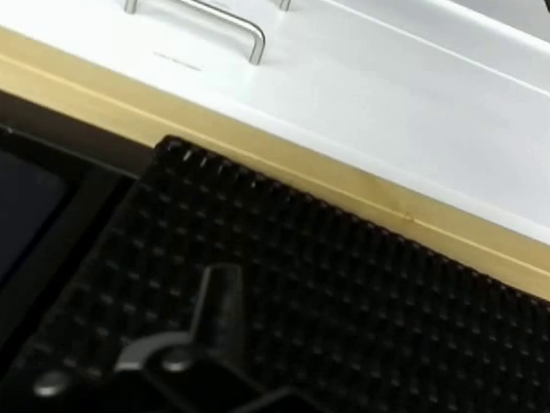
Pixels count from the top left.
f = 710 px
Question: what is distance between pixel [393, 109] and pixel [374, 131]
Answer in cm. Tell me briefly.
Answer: My estimate is 5.4 centimetres.

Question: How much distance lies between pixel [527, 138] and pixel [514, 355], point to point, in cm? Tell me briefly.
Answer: approx 30.7 centimetres

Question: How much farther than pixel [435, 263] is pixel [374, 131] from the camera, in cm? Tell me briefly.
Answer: Roughly 12.3 centimetres.

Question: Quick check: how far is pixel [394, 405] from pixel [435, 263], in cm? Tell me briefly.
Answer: They're about 12.1 centimetres apart.

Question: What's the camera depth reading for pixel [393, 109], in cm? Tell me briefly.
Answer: It's 59.3 centimetres away.

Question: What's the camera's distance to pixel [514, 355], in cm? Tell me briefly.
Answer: Looks like 39.0 centimetres.

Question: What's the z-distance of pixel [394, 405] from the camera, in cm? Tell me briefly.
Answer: Pixel [394, 405] sits about 32.9 centimetres away.

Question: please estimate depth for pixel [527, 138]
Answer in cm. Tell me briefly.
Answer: I'd estimate 64.3 centimetres.

